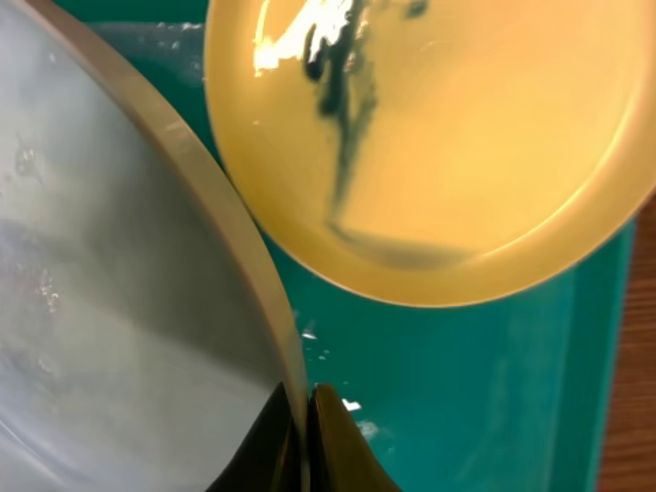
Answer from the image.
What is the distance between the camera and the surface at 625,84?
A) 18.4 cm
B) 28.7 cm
A) 18.4 cm

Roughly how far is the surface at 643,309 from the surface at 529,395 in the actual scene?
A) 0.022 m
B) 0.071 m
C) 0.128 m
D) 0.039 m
B) 0.071 m

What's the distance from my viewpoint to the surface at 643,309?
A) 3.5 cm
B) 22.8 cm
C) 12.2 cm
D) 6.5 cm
B) 22.8 cm

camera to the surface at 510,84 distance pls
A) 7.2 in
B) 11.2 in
A) 7.2 in

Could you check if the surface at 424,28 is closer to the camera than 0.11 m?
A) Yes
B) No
B) No

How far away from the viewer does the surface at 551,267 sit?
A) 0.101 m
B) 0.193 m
B) 0.193 m

